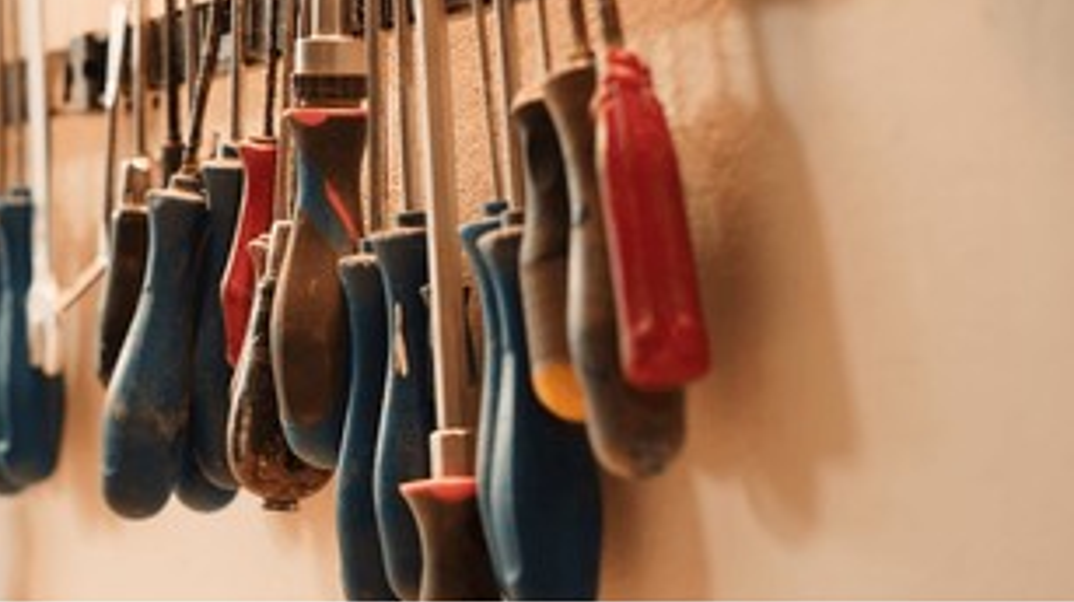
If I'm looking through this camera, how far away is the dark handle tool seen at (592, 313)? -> approx. 85.7 cm
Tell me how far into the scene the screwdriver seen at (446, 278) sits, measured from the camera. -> approx. 94.0 cm
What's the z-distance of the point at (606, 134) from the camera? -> approx. 85.7 cm
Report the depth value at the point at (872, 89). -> approx. 85.0 cm
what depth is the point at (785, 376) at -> approx. 88.1 cm
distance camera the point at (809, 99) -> approx. 87.2 cm
